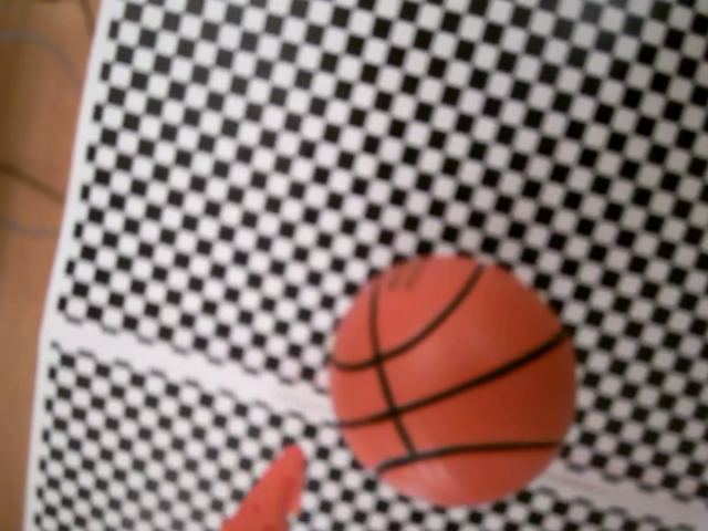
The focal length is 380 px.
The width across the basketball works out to 0.05 m.
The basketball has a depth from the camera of 0.07 m.
